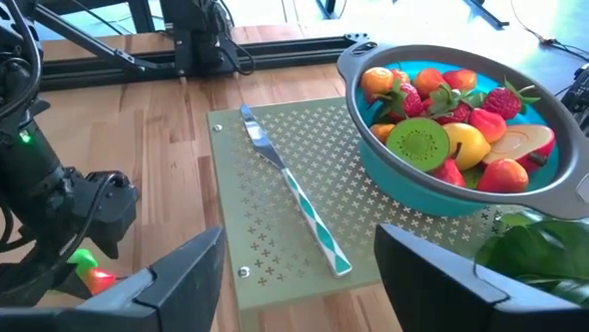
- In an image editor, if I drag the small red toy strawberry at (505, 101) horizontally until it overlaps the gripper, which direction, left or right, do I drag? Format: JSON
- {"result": "left"}
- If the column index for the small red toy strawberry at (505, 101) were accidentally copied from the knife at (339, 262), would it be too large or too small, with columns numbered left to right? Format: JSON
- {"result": "too small"}
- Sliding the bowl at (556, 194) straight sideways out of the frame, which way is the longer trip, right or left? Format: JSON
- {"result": "left"}
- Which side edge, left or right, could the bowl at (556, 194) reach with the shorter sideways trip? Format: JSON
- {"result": "right"}
